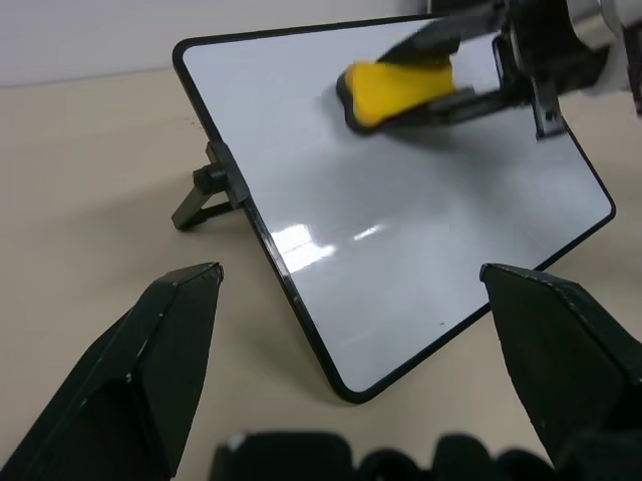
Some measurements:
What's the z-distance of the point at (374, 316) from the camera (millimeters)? 198 millimeters
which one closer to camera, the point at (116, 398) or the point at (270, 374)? the point at (116, 398)
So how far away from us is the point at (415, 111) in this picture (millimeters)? 207 millimeters
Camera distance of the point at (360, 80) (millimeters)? 200 millimeters
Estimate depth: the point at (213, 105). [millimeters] 197 millimeters
